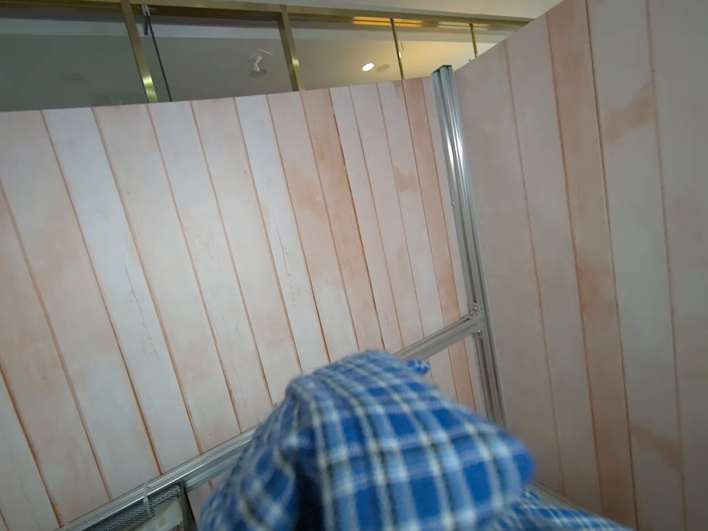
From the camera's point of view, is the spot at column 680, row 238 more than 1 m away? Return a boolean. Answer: False
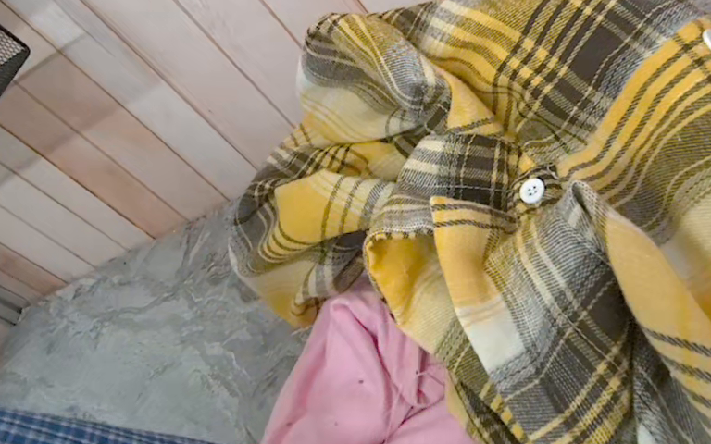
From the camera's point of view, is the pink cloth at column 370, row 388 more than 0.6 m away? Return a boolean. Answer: False
